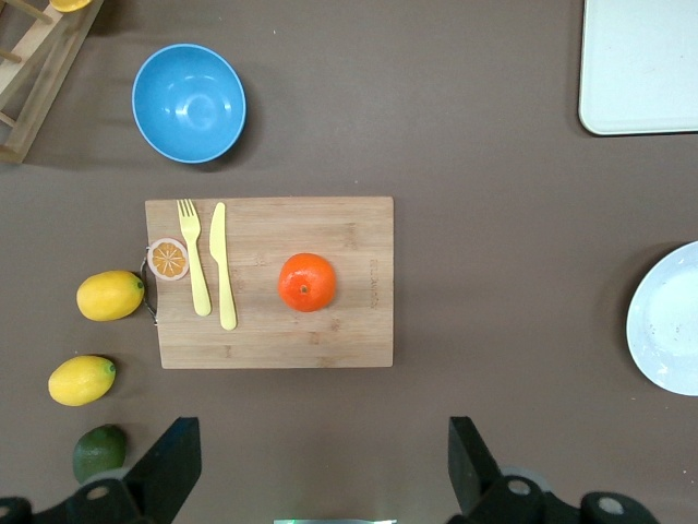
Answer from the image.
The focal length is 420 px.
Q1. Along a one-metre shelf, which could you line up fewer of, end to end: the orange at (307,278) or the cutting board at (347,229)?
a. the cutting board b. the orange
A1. a

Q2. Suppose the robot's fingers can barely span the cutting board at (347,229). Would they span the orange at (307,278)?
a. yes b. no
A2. a

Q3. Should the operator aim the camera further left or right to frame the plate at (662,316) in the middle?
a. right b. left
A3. a

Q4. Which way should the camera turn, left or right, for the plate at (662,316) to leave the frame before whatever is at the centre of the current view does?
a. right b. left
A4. b

